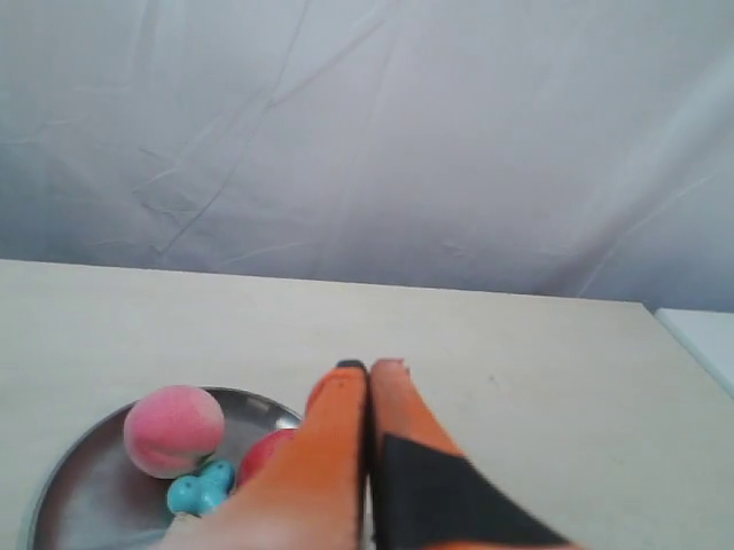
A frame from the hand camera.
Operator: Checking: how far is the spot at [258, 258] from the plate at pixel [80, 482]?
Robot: about 47.6 cm
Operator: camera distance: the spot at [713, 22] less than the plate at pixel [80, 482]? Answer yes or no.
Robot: no
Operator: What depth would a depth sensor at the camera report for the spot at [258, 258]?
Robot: about 90.1 cm
